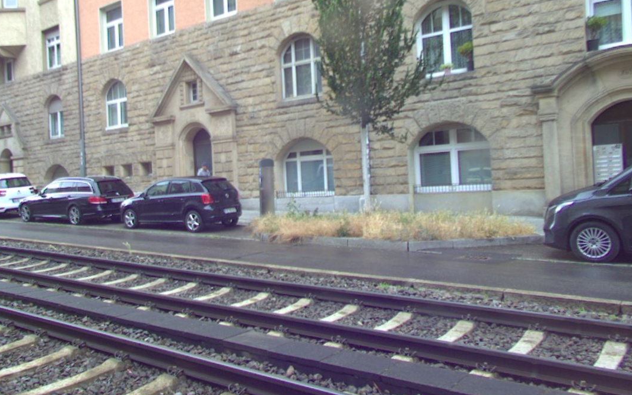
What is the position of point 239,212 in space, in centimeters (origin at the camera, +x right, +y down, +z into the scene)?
(-214, 40, 1633)

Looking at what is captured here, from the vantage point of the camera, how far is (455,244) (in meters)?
11.9

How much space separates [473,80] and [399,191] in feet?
11.3

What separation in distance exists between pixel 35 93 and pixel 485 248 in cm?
2317

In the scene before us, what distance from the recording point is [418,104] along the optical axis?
54.4ft

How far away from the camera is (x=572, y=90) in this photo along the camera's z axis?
48.1 feet

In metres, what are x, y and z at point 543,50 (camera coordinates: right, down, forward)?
(5.33, -3.41, 14.90)

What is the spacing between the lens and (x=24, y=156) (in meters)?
27.4

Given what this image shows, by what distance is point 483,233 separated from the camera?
12315 millimetres

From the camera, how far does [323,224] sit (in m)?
13.0

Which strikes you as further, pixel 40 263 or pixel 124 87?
pixel 124 87

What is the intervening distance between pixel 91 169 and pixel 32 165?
4766 mm

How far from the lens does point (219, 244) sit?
43.6 feet

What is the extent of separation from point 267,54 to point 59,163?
1267 cm

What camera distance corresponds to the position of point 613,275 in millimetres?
9962

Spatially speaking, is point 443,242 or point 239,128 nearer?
point 443,242

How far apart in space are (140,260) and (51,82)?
19581 mm

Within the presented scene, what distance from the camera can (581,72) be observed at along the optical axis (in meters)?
14.4

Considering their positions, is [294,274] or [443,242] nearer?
[294,274]

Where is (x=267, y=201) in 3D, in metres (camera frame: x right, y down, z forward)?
(-1.37, 0.11, 16.64)

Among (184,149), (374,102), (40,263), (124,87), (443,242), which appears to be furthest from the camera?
(124,87)

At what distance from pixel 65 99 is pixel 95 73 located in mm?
2460

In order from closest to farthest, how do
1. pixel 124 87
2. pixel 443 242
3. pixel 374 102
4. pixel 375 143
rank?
pixel 443 242 < pixel 374 102 < pixel 375 143 < pixel 124 87
